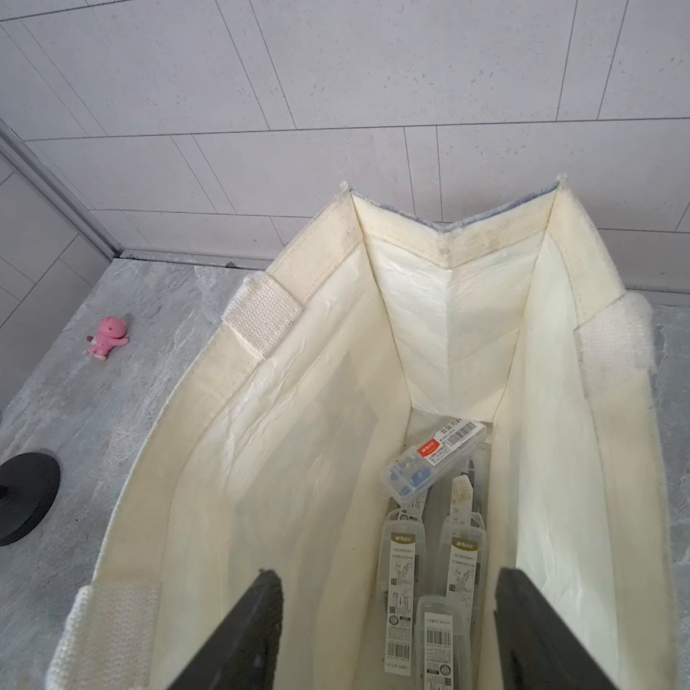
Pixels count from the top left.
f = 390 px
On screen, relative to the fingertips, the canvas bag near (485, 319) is higher.
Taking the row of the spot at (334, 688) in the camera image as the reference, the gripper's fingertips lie above it.
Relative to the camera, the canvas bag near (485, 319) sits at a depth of 29.1 centimeters.
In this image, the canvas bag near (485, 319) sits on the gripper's right.
